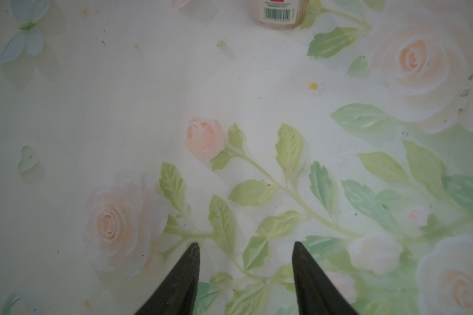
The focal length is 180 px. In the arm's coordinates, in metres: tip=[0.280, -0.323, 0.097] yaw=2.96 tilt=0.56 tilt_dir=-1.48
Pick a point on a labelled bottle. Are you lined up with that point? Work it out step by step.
Labelled bottle: pixel (278, 13)
Where the gripper would land: (263, 210)
Gap right in the image ≈ 0.020 m
Gap up in the image ≈ 0.186 m
Image right, in the arm's axes = (cos(yaw), sin(yaw)) = (cos(2.96), sin(2.96)) = (-0.984, 0.181)
Image up, in the arm's axes = (-sin(yaw), cos(yaw)) = (-0.181, -0.984)
Move = gap right * image right + gap up * image up = 0.020 * (-0.984, 0.181) + 0.186 * (-0.181, -0.984) = (-0.053, -0.179) m
Target = tip + move = (0.280, -0.323) + (-0.053, -0.179) = (0.227, -0.502) m
Distance to move = sqrt((-0.053)^2 + (-0.179)^2) = 0.187 m
Lined up (within 0.02 m)? 0.187 >= 0.02, so no
